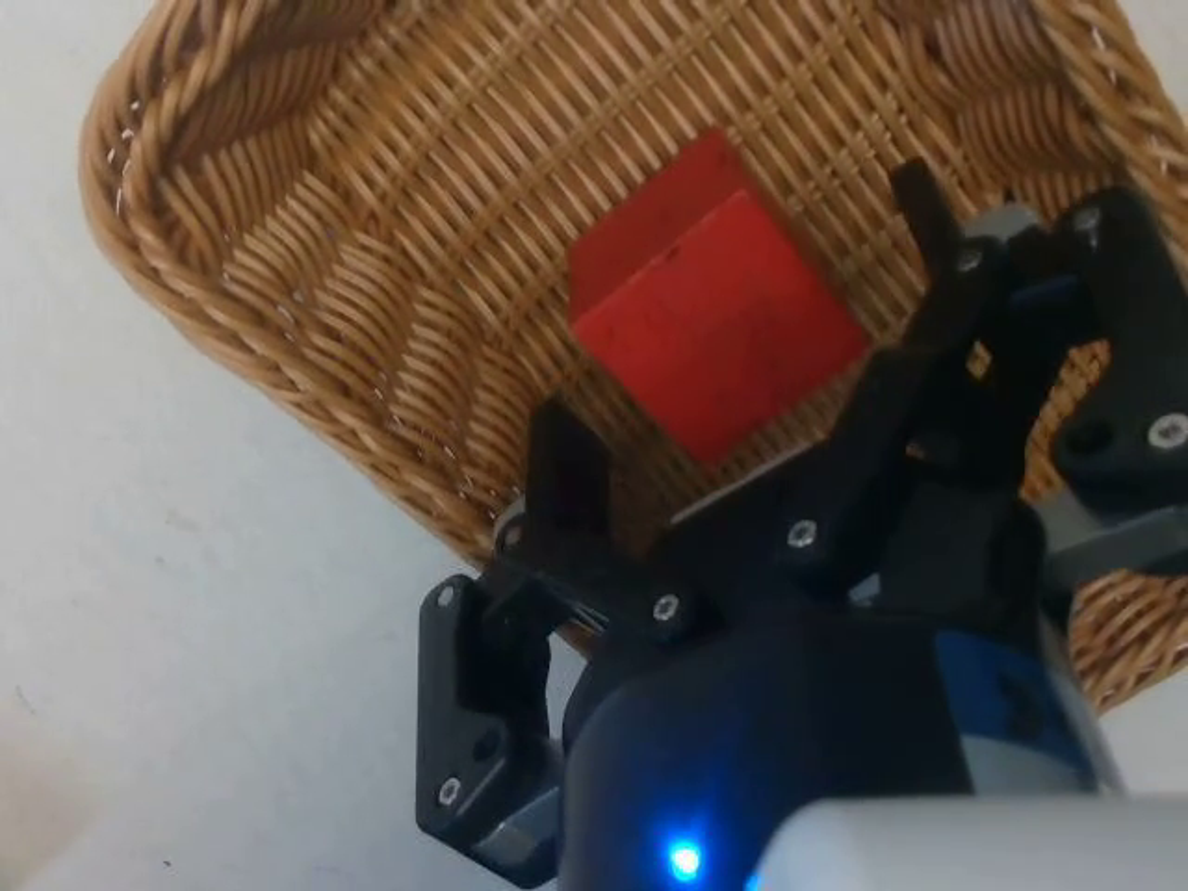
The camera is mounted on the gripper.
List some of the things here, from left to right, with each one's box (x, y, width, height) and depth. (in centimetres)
- brown wicker basket: [82, 0, 1106, 705]; 29.0 cm
- red cube: [570, 130, 297, 332]; 24.2 cm

